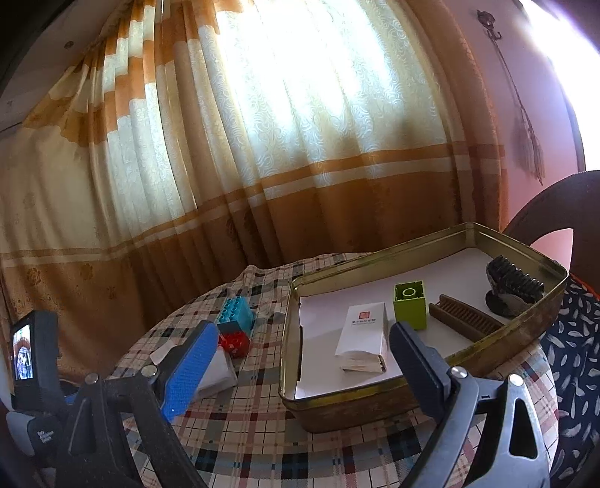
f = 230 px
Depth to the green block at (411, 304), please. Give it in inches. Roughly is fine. 8 in
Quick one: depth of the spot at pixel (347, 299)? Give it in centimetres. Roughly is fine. 30 cm
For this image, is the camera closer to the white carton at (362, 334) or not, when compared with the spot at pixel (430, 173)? Yes
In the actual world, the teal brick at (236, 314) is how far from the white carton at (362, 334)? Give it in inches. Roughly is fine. 7 in
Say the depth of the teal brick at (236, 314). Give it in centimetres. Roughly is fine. 30 cm
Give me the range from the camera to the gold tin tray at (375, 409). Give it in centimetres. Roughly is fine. 13 cm
